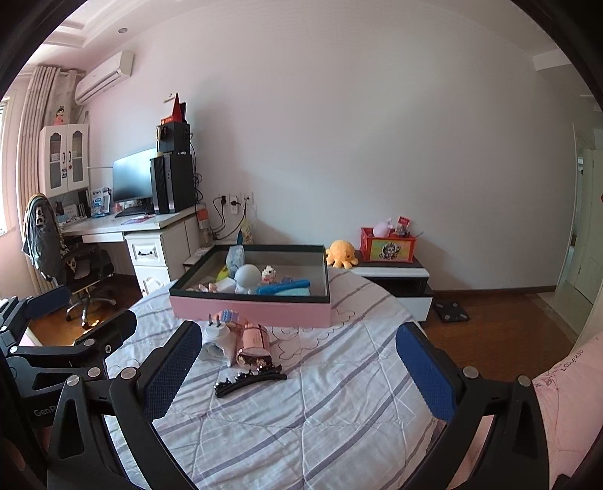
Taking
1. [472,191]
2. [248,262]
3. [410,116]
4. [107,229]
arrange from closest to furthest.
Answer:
[248,262] → [107,229] → [410,116] → [472,191]

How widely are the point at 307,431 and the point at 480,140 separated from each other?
201.4 cm

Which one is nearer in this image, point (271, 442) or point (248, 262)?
point (271, 442)

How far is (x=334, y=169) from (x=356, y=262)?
2.018ft

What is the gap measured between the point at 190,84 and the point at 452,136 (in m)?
1.954

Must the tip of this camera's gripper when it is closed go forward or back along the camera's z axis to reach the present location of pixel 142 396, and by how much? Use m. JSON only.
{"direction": "back", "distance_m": 0.075}

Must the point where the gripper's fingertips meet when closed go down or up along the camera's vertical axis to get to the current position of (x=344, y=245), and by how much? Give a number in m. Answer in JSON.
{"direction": "up", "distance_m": 0.110}

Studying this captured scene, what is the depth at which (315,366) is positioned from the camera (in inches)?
11.26

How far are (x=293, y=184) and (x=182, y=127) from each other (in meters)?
0.847

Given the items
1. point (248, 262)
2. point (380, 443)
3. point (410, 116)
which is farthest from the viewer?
point (410, 116)

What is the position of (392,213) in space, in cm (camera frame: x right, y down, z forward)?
(65.4, -30.9, 147.1)

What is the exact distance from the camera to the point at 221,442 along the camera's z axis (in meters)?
0.175

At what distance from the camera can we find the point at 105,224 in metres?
1.202

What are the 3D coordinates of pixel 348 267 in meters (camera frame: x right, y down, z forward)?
(0.290, 0.050, 1.291)

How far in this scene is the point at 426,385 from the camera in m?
0.072

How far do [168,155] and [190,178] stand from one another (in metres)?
0.283

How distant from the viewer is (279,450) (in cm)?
17.2

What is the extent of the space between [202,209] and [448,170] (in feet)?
5.765

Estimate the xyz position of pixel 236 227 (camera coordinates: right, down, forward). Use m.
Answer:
(-0.424, -0.215, 1.588)

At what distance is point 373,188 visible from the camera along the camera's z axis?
1.428 m

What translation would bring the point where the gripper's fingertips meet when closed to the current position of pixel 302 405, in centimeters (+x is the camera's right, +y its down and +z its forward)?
(0.6, 13.2, 10.0)

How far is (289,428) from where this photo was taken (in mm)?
199

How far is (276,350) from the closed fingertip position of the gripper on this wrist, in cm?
21.4

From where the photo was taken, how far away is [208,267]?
521mm

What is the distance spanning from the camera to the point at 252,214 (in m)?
1.564

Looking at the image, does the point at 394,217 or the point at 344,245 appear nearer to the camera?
the point at 344,245
